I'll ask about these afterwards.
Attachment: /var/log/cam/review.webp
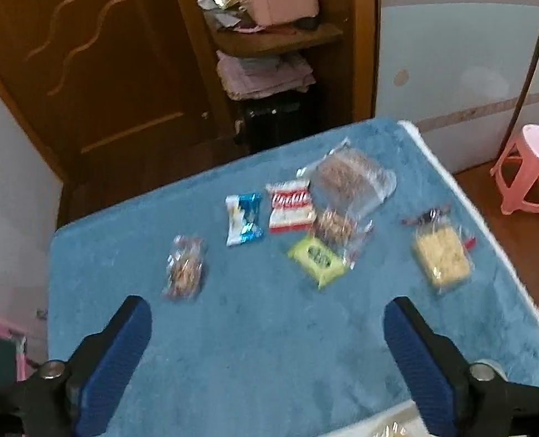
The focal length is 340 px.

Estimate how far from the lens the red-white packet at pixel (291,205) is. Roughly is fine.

approximately 50 centimeters

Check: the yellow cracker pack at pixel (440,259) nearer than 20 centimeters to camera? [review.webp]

no

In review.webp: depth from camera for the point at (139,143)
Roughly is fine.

approximately 152 centimeters

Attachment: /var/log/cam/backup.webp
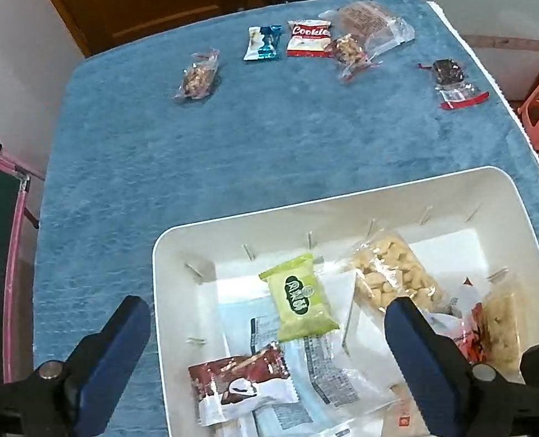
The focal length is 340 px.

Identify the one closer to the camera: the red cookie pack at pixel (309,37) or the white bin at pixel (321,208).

the white bin

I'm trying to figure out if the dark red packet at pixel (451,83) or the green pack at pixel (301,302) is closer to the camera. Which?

the green pack

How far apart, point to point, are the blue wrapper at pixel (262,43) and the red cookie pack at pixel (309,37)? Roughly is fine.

approximately 7 centimeters

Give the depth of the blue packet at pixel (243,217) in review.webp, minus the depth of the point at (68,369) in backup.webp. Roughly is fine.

42 centimeters

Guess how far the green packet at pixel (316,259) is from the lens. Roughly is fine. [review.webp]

approximately 44 centimeters

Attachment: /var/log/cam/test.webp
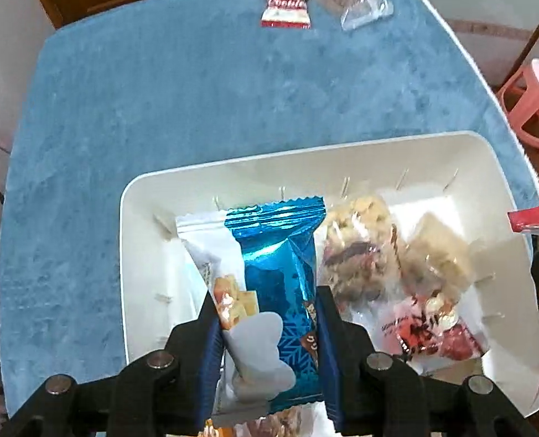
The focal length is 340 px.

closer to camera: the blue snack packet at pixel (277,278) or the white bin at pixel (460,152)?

the blue snack packet

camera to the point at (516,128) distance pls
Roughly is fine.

approximately 106 centimeters

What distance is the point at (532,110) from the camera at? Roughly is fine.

approximately 95 centimeters

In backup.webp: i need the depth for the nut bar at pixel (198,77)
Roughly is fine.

approximately 42 centimeters

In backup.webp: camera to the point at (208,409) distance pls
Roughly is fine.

approximately 25 centimeters

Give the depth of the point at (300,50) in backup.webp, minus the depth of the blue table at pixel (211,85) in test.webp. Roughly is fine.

6 centimeters

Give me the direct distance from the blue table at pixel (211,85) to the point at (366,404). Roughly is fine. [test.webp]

approximately 39 centimeters

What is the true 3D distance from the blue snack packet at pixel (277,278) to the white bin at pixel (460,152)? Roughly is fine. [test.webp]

approximately 25 centimeters

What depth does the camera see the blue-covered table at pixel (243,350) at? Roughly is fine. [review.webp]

approximately 40 centimeters

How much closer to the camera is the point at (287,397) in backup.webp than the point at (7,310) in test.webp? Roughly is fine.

6 centimeters

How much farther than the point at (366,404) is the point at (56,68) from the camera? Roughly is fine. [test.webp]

approximately 36 centimeters

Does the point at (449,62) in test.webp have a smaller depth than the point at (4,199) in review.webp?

yes

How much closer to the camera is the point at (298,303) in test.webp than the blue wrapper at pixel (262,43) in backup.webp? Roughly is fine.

35 centimeters

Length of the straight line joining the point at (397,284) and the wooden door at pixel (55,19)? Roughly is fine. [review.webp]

approximately 138 centimeters

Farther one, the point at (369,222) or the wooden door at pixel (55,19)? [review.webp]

the wooden door at pixel (55,19)

